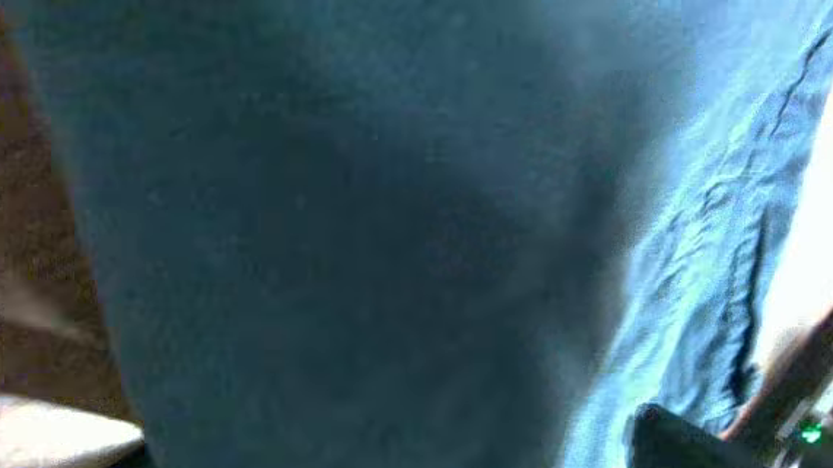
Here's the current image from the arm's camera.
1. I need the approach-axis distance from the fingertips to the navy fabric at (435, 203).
Approx. 2.3 centimetres
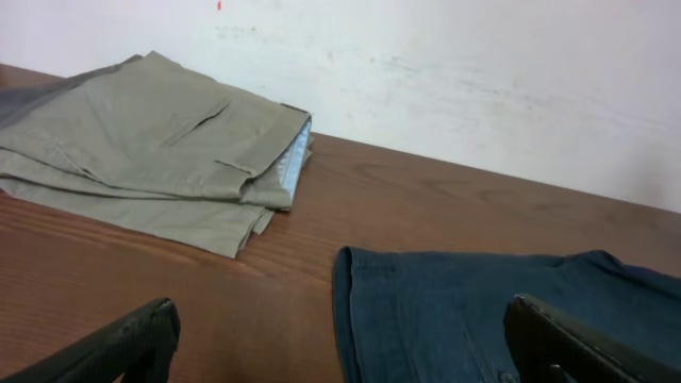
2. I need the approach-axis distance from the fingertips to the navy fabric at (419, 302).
Approx. 16.6 centimetres
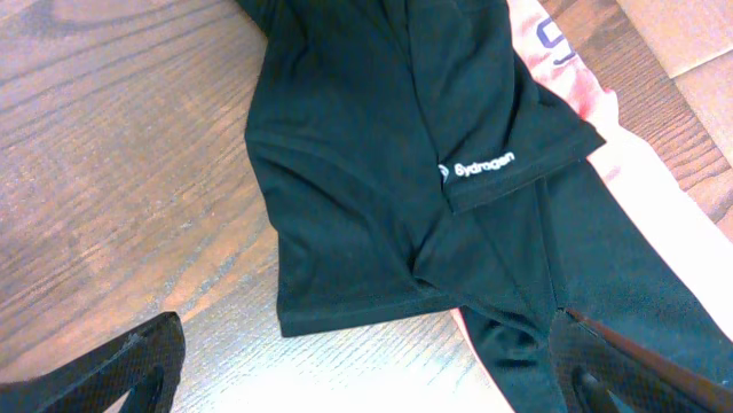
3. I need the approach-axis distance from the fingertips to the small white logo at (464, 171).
Approx. 21.4 centimetres
